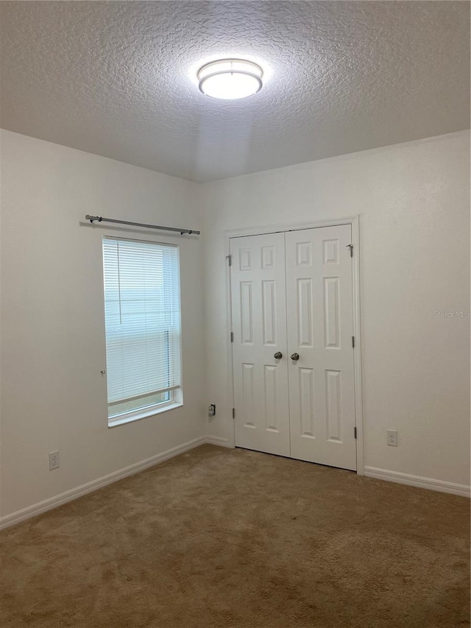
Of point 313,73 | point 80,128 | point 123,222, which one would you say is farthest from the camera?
point 123,222

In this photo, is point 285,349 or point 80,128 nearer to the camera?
point 80,128

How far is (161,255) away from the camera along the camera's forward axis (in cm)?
422

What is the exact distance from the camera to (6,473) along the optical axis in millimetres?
3023

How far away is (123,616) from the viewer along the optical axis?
2146 millimetres

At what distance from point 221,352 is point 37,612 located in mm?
2670

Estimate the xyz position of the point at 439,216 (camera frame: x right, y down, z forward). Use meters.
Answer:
(1.46, -0.70, 3.33)

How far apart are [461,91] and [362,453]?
2.62m

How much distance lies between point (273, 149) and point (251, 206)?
78 centimetres

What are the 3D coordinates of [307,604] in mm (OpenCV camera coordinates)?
(341, 1365, 2191)

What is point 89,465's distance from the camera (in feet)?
11.7

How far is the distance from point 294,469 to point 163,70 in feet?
10.1

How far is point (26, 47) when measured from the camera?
204 centimetres

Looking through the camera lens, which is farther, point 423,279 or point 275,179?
point 275,179

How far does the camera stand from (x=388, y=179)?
3535 millimetres

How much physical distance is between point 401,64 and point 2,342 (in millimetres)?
2789

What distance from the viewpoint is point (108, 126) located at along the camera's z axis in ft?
9.93

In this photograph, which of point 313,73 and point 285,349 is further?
point 285,349

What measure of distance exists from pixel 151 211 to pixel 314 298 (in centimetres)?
160

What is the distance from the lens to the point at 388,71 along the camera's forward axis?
234 centimetres

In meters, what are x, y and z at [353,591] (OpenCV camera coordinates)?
(0.58, 1.35, 2.27)

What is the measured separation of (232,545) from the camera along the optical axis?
272cm

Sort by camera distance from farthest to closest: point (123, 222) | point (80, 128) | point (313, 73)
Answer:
point (123, 222) > point (80, 128) > point (313, 73)
